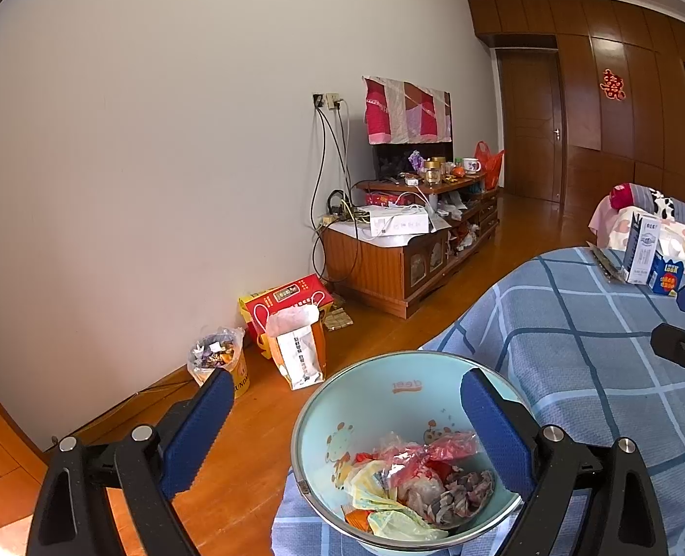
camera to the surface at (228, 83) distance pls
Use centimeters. It's 98.8cm away.
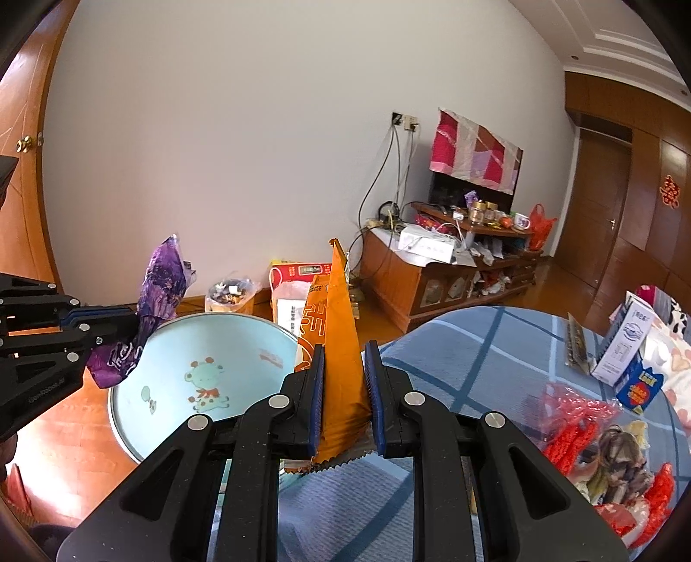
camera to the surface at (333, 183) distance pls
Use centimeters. It's 129.9cm away.
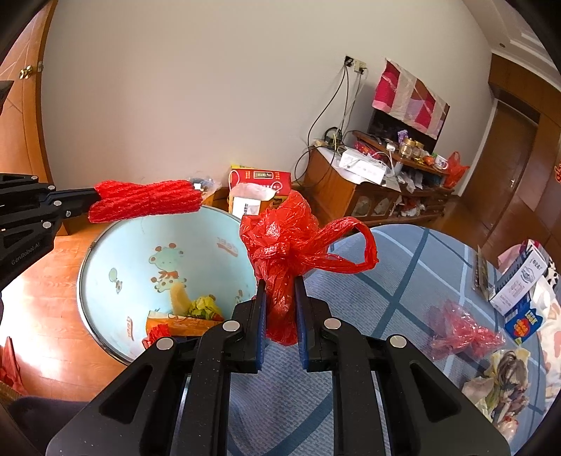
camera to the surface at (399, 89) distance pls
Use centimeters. It's 103.6cm away.
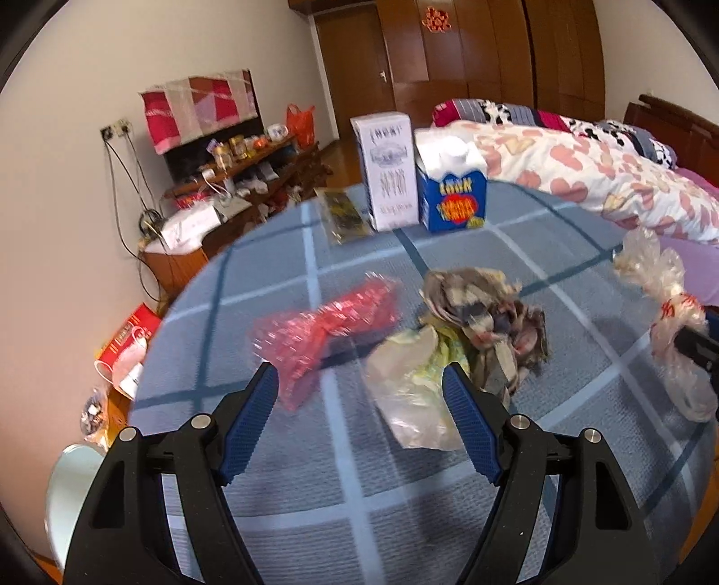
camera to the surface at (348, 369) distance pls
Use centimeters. It's 19.3cm away.
